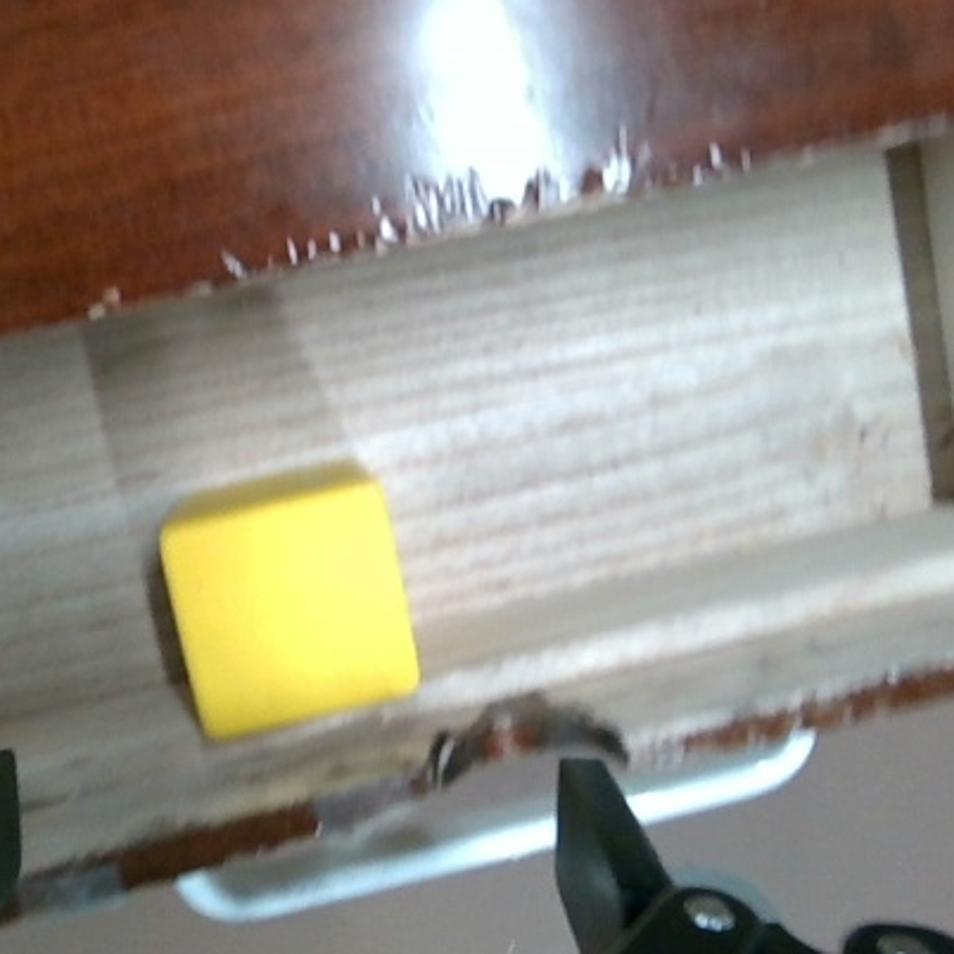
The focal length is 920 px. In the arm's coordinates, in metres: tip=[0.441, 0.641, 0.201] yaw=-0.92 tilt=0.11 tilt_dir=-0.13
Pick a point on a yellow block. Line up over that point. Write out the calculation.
Yellow block: pixel (285, 584)
Going straight down, the gripper lands at: (293, 701)
Error right in the image ≈ -0.001 m
Error up in the image ≈ 0.027 m
Image right, in the arm's axes = (cos(yaw), sin(yaw)) = (cos(-0.92), sin(-0.92)) = (0.606, -0.796)
Image up, in the arm's axes = (-sin(yaw), cos(yaw)) = (0.796, 0.606)
Move = error right * image right + error up * image up = -0.001 * (0.606, -0.796) + 0.027 * (0.796, 0.606) = (0.021, 0.017) m
Target = tip + move = (0.441, 0.641) + (0.021, 0.017) = (0.462, 0.658) m
Distance to move = sqrt(0.021^2 + 0.017^2) = 0.027 m
Lined up to begin with (within 0.02 m)? 0.027 >= 0.02, so no
